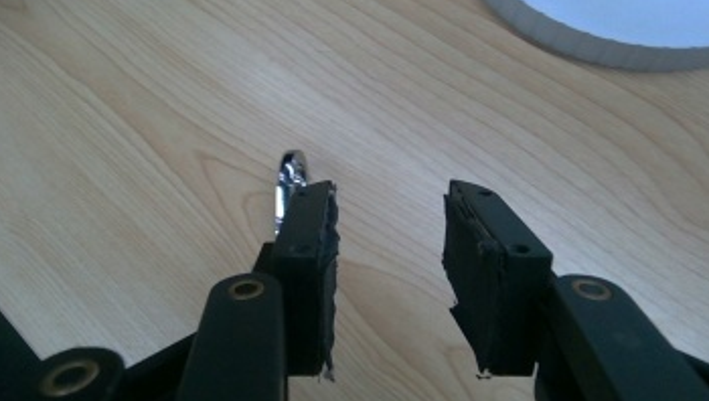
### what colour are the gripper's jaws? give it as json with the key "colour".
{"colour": "black"}

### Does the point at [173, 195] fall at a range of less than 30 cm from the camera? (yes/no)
yes

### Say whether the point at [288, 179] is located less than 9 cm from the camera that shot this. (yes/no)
no

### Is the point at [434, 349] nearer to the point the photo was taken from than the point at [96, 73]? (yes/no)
yes

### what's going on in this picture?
a black two-jawed gripper is held open above a light wood-grain surface, with a shiny silvery object partly hidden by the left jaw and part of a rounded pale object at the top right.

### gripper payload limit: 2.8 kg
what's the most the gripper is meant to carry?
its payload limit is 2.8 kg.

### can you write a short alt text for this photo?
an open black gripper over a wood-grain surface, with a shiny metal object behind one of its jaws.

